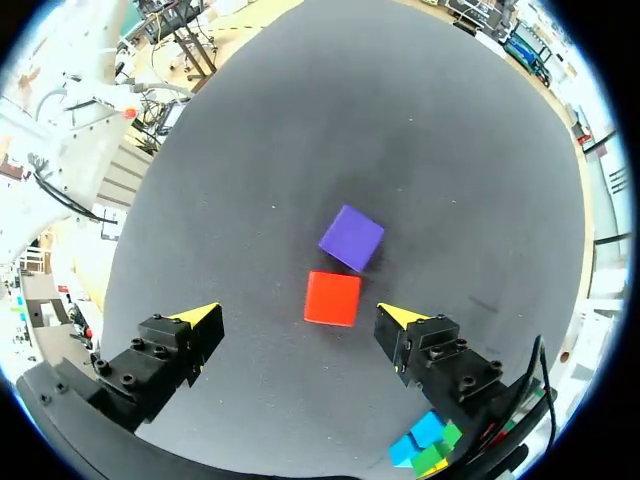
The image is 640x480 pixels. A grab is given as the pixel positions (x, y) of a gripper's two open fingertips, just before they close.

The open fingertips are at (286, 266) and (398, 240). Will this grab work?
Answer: Yes

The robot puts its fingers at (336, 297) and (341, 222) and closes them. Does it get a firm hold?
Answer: No

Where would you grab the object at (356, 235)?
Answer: [[300, 254], [373, 276]]

